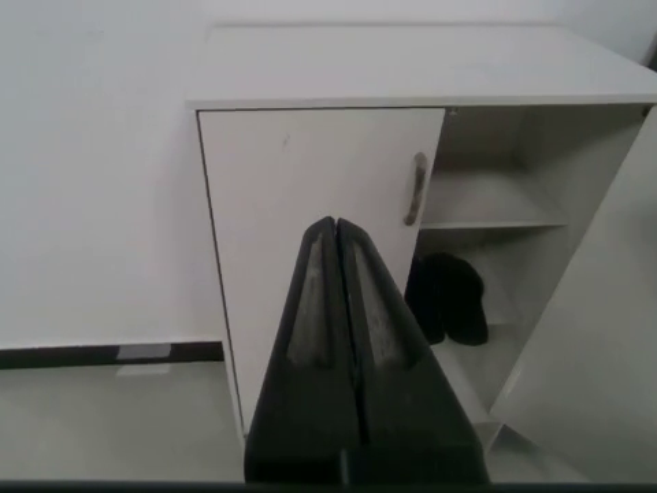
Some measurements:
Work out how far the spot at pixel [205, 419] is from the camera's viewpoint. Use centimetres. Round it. The spot at pixel [205, 419] sits 93 cm from the camera.
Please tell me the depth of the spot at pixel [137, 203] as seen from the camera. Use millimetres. The estimated depth of the spot at pixel [137, 203] from the camera is 758 mm.
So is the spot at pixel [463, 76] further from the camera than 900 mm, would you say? no
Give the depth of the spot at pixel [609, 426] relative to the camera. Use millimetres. Relative to the camera, the spot at pixel [609, 426] sits at a depth of 694 mm.
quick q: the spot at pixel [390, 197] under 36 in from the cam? yes
